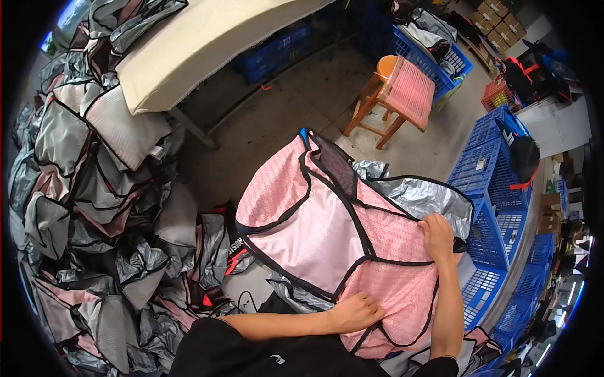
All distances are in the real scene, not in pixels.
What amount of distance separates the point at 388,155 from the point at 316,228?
101.0 centimetres

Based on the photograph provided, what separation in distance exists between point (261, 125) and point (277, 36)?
637 mm

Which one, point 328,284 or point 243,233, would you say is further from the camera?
point 243,233

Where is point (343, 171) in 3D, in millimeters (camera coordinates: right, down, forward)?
(118, -42, 536)

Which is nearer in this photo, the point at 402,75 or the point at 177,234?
the point at 402,75

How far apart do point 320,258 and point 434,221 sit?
0.291m

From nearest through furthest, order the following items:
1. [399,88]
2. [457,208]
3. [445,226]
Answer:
[445,226] < [457,208] < [399,88]

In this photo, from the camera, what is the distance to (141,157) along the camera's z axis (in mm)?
503

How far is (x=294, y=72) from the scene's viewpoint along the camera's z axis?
1223 mm

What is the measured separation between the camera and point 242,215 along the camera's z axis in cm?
43.7

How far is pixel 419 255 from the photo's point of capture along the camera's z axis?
16.13 inches

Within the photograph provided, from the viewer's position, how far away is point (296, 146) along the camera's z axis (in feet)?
1.909

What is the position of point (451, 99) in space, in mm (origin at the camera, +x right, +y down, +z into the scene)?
(1394, -815, 1246)

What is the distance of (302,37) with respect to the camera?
1.050 meters

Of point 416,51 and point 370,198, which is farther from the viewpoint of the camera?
point 416,51

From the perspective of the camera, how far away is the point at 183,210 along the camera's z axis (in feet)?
2.701

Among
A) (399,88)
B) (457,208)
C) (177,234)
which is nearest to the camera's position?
(457,208)

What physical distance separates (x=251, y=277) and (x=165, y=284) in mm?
518

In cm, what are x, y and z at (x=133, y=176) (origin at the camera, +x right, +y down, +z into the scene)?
(-69.6, -4.3, 56.6)

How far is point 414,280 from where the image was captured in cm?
39.4

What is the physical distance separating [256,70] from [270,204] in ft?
3.468

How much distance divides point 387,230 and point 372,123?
1030 millimetres

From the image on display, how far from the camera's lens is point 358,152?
3.887 ft
